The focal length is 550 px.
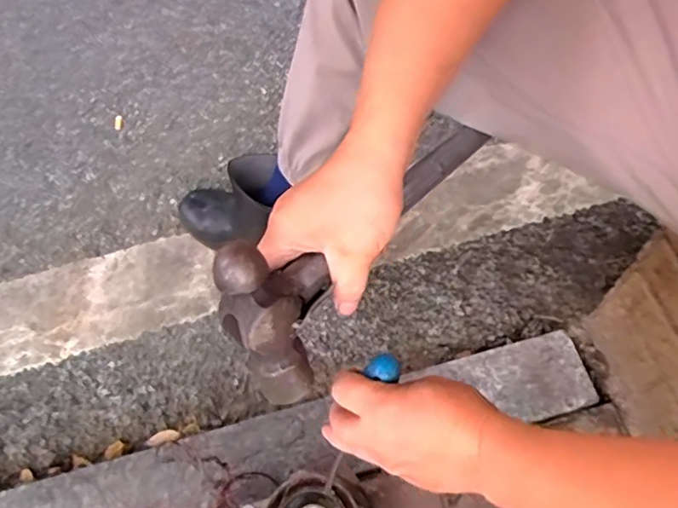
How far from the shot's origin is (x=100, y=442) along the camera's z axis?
73.5 cm

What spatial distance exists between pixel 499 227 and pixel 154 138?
1.999 feet

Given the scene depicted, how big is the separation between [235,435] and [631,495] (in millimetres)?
540

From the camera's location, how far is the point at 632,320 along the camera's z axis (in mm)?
619

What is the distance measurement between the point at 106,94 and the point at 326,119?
659 mm

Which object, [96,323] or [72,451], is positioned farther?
[96,323]

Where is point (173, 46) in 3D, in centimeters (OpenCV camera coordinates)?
(-33.0, -41.3, 109.6)

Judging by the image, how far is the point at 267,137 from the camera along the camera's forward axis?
958 mm

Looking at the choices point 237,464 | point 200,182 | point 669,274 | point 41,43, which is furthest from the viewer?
point 41,43

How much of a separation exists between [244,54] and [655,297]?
32.96 inches

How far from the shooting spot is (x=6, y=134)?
99.7 cm

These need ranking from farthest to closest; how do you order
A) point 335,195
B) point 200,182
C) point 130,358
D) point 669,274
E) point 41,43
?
1. point 41,43
2. point 200,182
3. point 130,358
4. point 669,274
5. point 335,195

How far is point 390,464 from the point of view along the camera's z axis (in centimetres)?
38.8

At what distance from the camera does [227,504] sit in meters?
0.65

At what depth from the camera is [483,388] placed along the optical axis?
708 mm

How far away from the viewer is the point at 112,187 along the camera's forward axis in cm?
92.3

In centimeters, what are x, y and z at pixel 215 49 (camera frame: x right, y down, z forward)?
(-24.3, -40.2, 107.9)

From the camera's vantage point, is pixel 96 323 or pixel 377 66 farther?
pixel 96 323

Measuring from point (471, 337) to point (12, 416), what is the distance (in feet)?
2.08

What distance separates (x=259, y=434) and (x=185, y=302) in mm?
230

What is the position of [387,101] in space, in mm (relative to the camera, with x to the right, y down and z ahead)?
(30, -93, 338)

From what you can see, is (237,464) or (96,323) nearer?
(237,464)

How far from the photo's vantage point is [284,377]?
1.182 feet
